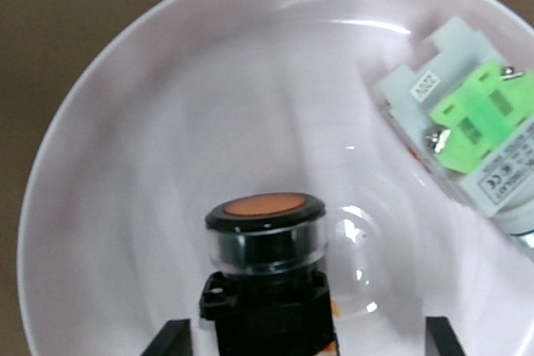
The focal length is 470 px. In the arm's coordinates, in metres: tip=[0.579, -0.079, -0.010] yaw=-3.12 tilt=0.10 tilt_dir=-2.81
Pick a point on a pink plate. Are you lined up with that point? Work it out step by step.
Pink plate: at (179, 136)
Going straight down, the gripper lands at: (307, 333)
Offset right in the image ≈ -0.040 m
Offset up in the image ≈ 0.069 m
Image right, in the arm's axes = (cos(yaw), sin(yaw)) = (cos(-3.12), sin(-3.12)) = (-1.000, -0.022)
Image up, in the arm's axes = (-sin(yaw), cos(yaw)) = (0.022, -1.000)
Move = offset right × image right + offset up × image up = -0.040 × (-1.000, -0.022) + 0.069 × (0.022, -1.000) = (0.042, -0.068) m
New position = tip + move = (0.579, -0.079) + (0.042, -0.068) = (0.621, -0.147) m
Length of the move = √(0.042² + (-0.068)²) = 0.080 m
Lined up (within 0.02 m)? 0.080 ≥ 0.02, so no
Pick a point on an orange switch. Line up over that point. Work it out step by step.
Orange switch: at (267, 306)
Going straight down, the gripper lands at: (307, 333)
Offset right in the image ≈ -0.012 m
Offset up in the image ≈ 0.023 m
Image right, in the arm's axes = (cos(yaw), sin(yaw)) = (cos(-3.12), sin(-3.12)) = (-1.000, -0.022)
Image up, in the arm's axes = (-sin(yaw), cos(yaw)) = (0.022, -1.000)
Move = offset right × image right + offset up × image up = -0.012 × (-1.000, -0.022) + 0.023 × (0.022, -1.000) = (0.013, -0.023) m
New position = tip + move = (0.579, -0.079) + (0.013, -0.023) = (0.592, -0.102) m
Length of the move = √(0.013² + (-0.023)²) = 0.026 m
Lined up before moving (within 0.02 m)? 0.026 ≥ 0.02, so no
